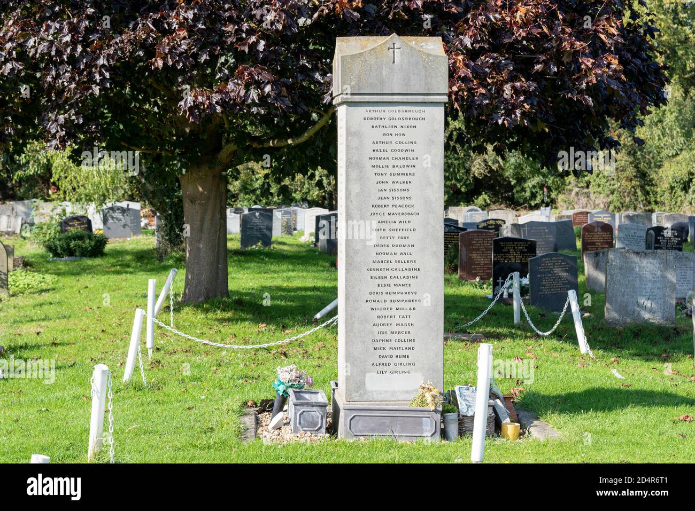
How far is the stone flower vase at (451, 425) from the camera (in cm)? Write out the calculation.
Opposite edges: (450, 412), (451, 441)
Real span: about 28.9 cm
Span in pixels = sqrt((451 - 450)^2 + (441 - 412)^2) = 29 px
Focal length: about 750 px
Depth = focal length * real span / span in pixels = 750 * 28.9 / 29 = 747.4 cm
